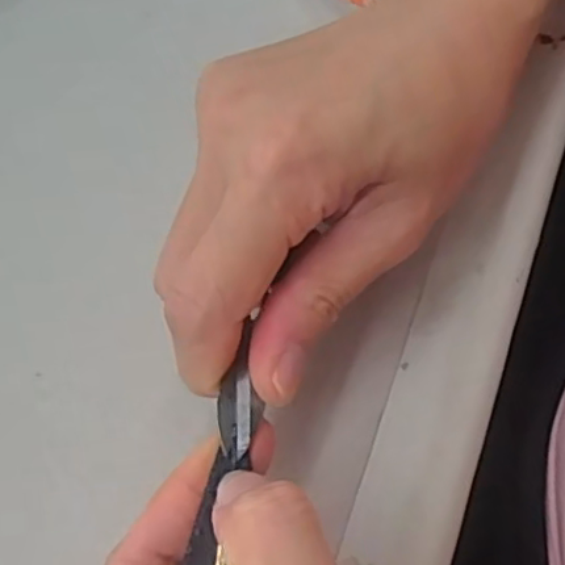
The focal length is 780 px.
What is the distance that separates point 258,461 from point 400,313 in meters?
0.08

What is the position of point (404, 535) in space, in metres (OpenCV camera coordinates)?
(0.037, 0.075, 0.232)

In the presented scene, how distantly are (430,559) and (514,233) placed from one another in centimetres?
11.4

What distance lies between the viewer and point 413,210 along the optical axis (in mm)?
211

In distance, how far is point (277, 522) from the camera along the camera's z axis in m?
0.16

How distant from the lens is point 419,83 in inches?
8.16

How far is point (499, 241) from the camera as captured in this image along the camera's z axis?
267 millimetres

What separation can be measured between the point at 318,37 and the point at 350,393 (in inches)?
4.32

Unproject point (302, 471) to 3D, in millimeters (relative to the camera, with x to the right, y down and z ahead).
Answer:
(7, 57, 238)

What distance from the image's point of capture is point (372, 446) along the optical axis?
24.3cm

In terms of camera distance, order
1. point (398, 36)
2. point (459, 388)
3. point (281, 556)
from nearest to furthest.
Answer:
1. point (281, 556)
2. point (398, 36)
3. point (459, 388)

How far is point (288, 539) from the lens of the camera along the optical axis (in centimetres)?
16.1

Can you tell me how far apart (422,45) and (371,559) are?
0.15m

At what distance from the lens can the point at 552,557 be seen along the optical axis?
348mm

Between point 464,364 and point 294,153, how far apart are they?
0.11 m

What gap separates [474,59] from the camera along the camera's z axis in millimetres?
212

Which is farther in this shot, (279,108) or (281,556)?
(279,108)

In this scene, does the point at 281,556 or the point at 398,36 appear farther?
the point at 398,36

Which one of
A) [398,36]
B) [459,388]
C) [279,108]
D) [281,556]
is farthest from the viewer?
[459,388]

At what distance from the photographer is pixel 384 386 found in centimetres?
24.9

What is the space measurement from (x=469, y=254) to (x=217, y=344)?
10.7 centimetres

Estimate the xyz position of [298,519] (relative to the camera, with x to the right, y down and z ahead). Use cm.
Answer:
(0.4, 4.9, 16.3)

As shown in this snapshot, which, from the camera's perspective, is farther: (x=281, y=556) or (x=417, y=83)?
(x=417, y=83)
